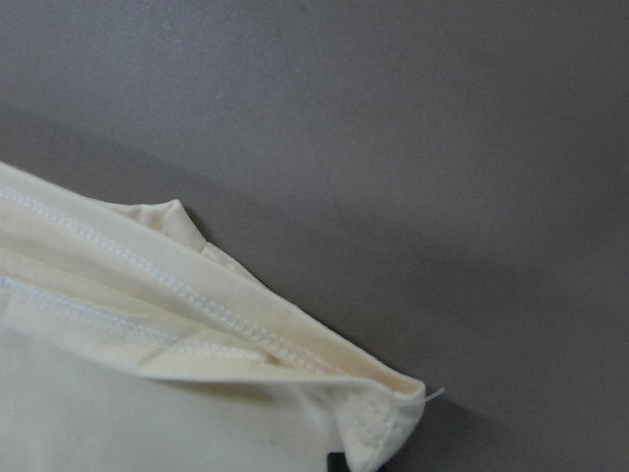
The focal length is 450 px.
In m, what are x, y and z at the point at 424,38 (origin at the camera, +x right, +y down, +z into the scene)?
(0.039, -0.069, 0.159)

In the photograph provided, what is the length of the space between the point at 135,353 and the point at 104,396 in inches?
1.01

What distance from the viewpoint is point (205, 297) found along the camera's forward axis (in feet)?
0.539

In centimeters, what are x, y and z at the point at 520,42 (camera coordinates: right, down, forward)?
(6.9, -6.5, 15.2)

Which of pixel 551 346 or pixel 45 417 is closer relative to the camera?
pixel 551 346

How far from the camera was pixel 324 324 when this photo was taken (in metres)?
0.162

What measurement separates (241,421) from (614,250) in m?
0.138

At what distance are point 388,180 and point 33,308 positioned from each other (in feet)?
0.478

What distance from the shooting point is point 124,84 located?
182 millimetres

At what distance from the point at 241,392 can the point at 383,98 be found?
0.117m

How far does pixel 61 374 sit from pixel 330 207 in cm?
12.7

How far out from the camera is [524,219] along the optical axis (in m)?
0.150

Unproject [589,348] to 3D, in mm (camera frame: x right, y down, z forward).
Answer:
(88, 36, 145)

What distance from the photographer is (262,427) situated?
0.163 meters

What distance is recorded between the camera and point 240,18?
173mm

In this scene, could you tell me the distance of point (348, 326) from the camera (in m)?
0.161

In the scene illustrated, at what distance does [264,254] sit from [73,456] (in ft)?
0.376

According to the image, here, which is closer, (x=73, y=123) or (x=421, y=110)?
(x=421, y=110)

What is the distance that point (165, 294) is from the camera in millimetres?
167

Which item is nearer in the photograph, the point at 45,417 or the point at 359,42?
the point at 359,42

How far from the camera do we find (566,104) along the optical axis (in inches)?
5.84
